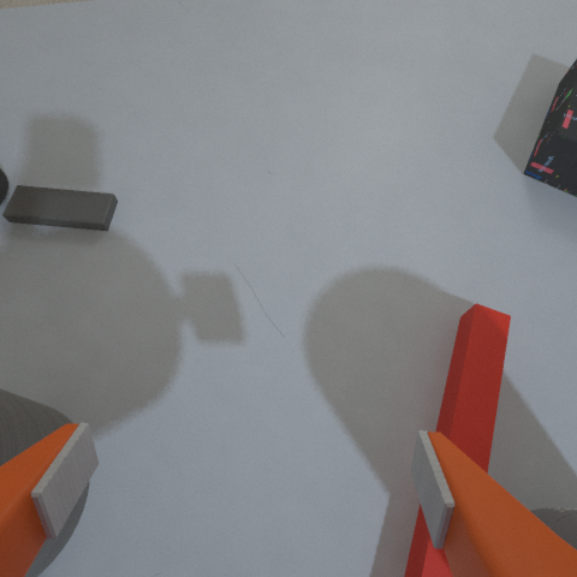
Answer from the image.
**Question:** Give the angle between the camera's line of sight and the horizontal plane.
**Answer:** About 63 deg.

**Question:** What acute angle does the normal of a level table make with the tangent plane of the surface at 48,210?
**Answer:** About 89 deg.

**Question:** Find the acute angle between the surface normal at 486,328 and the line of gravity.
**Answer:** About 0 deg.

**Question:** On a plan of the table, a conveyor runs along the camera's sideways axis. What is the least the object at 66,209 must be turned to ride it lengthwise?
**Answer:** About 4 deg.

